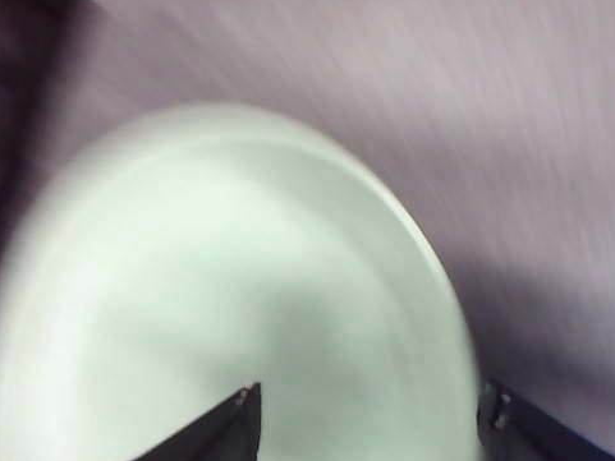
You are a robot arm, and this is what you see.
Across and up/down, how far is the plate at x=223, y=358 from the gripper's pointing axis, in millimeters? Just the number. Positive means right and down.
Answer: (-56, 32)
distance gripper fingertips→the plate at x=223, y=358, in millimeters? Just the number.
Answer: 103
